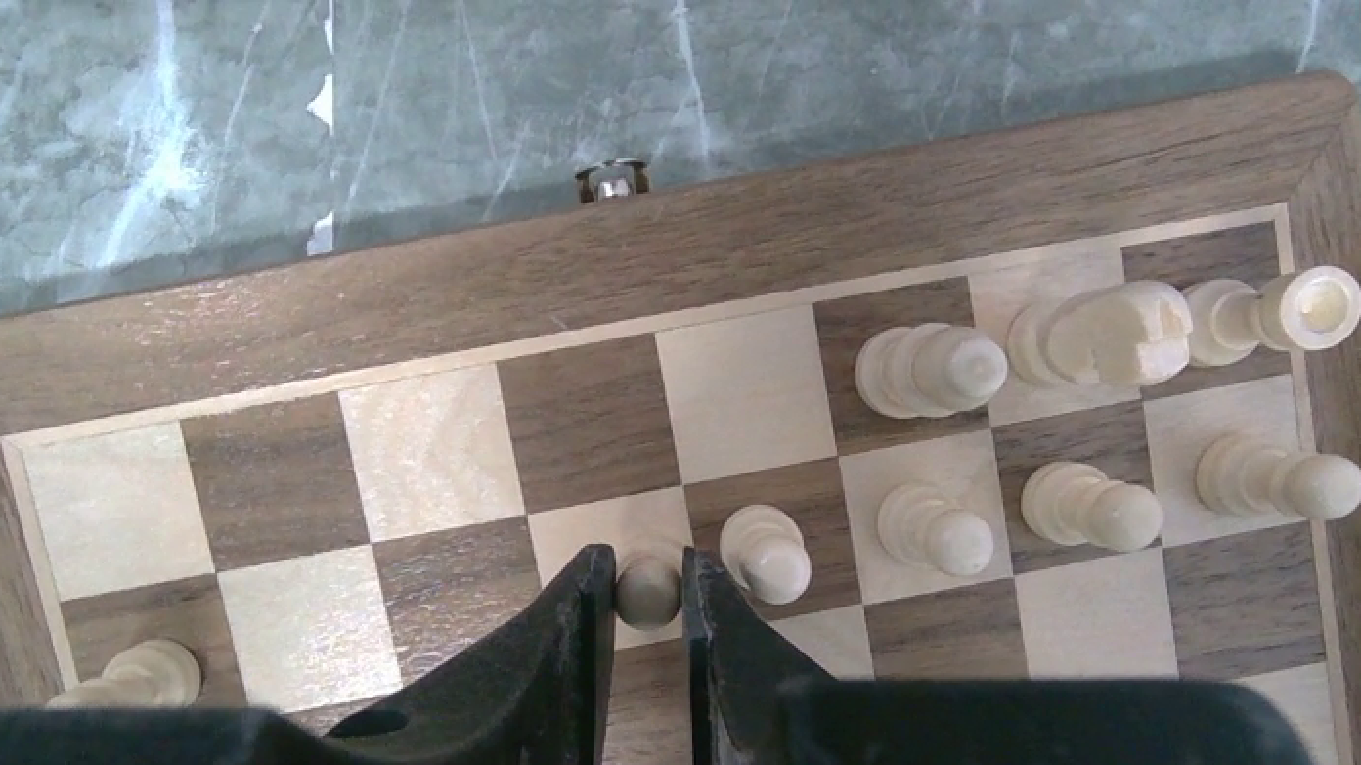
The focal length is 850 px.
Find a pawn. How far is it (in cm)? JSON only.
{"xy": [1084, 509], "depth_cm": 15.0}
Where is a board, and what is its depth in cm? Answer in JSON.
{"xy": [278, 468], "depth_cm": 16.2}
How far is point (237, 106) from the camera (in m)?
0.179
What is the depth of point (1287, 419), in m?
0.168
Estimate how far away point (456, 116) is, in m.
0.181
